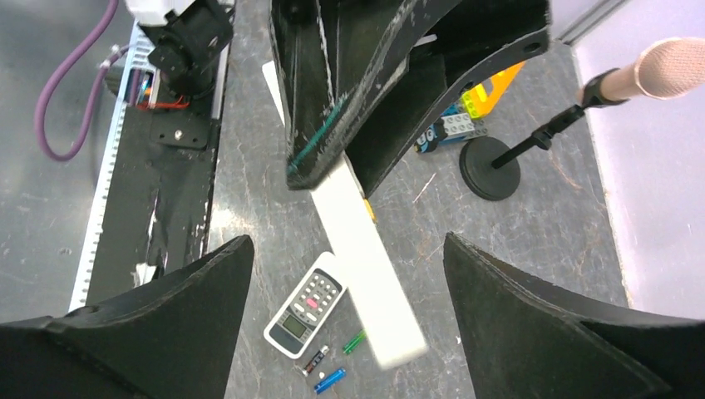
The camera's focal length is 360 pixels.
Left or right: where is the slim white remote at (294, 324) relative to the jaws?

left

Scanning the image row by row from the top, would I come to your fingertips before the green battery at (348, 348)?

yes

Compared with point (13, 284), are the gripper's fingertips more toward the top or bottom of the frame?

top

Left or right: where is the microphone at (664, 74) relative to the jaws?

right

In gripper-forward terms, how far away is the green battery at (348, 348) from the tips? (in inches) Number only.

2.4

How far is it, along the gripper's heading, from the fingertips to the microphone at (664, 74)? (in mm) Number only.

183

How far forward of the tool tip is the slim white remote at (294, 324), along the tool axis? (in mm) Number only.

79

